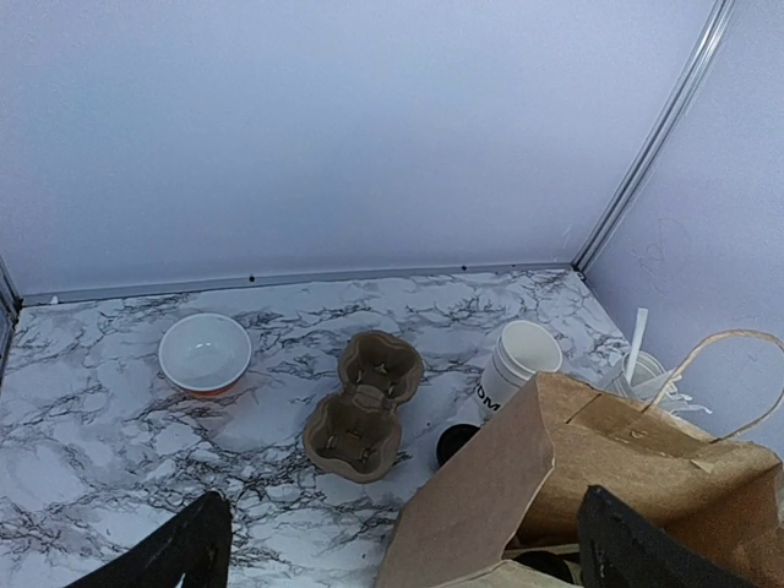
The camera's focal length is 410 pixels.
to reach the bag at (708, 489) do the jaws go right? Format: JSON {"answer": true}
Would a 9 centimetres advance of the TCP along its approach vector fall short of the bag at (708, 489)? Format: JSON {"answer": true}
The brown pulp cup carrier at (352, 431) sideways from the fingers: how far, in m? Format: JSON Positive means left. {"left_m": 0.060}
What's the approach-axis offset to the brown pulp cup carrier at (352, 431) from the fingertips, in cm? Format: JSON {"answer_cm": 32.0}
